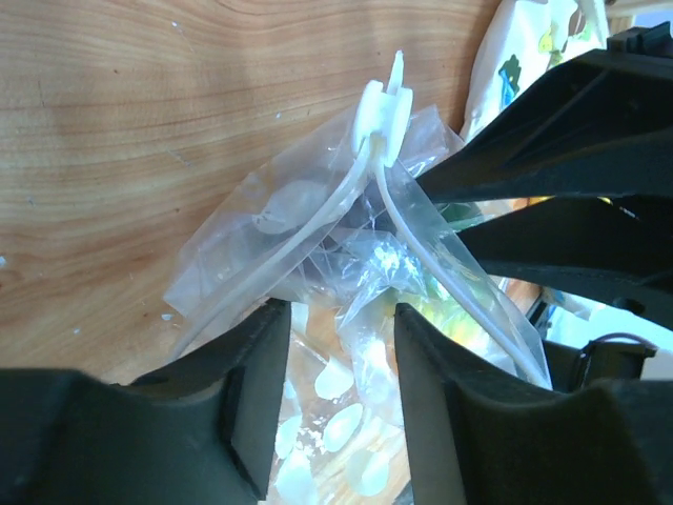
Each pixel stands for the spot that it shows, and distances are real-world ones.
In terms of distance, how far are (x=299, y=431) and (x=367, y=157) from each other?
0.147 meters

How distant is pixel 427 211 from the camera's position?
0.145 meters

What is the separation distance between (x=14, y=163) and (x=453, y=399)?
11.9cm

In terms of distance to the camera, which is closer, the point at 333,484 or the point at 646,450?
the point at 646,450

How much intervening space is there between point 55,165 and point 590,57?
0.584ft

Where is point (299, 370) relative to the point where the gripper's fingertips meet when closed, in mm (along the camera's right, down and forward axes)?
(-21, 38, 52)

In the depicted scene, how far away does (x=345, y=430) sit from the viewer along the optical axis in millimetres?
245

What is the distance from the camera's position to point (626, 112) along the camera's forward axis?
0.134 m

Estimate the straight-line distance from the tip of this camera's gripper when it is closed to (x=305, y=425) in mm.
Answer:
98

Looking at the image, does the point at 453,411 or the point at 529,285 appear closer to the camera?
the point at 453,411

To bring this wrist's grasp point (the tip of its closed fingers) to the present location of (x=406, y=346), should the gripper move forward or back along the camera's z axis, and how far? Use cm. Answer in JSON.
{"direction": "back", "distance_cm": 2.9}

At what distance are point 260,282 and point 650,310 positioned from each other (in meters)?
0.132

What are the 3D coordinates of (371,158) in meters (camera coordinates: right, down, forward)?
(0.010, -0.033, 0.140)

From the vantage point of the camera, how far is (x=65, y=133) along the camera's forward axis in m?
0.111

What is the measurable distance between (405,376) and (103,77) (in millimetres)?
123

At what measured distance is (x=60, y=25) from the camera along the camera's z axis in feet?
0.349

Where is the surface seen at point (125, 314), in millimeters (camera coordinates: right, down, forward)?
(-71, 19, 133)

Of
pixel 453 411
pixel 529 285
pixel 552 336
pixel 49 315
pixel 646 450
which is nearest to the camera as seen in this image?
pixel 646 450

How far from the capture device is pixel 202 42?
0.136 meters

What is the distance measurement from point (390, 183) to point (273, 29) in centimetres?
7.7

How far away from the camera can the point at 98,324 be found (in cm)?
12.7

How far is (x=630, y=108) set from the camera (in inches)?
5.20

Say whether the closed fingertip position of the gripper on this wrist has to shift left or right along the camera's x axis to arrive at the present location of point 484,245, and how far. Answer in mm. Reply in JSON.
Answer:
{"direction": "right", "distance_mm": 60}

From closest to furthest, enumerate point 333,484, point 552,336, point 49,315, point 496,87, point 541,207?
point 49,315, point 541,207, point 333,484, point 496,87, point 552,336

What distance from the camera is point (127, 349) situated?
13.5 centimetres

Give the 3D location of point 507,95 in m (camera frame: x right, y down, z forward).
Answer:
(0.114, -0.111, 0.282)

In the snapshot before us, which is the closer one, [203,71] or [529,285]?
[203,71]
